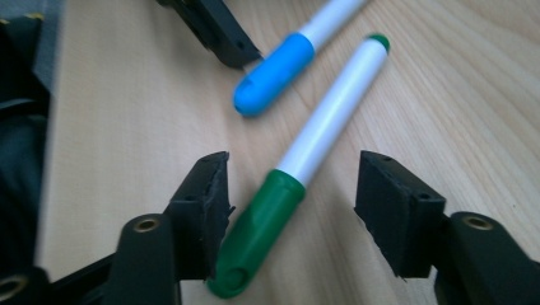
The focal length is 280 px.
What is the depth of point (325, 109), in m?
0.116
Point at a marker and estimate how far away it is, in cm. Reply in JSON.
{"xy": [250, 239], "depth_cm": 9.4}
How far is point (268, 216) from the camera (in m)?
0.097
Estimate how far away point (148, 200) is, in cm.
11.6
